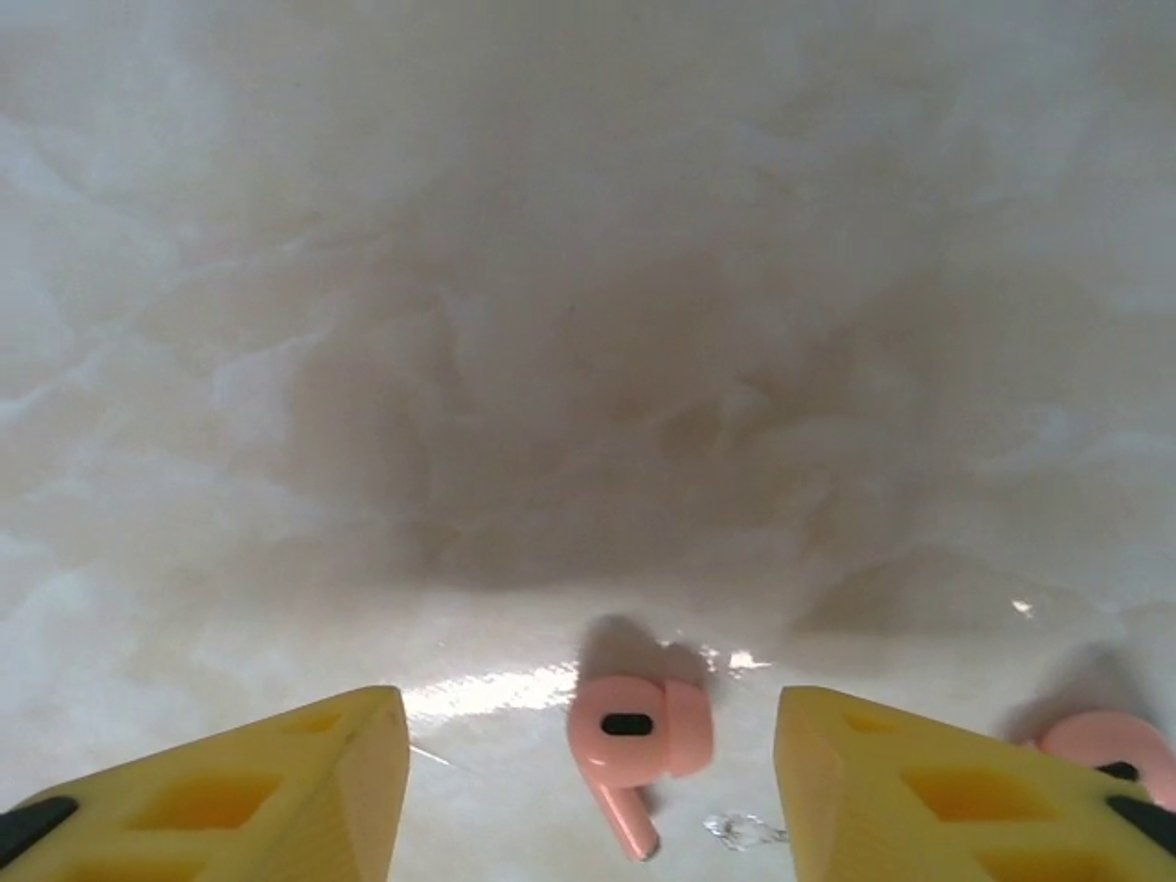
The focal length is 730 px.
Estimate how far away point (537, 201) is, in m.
0.096
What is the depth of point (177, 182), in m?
0.100
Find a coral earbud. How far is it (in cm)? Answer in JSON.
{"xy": [634, 730], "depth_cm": 10.4}
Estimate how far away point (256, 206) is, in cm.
10.0
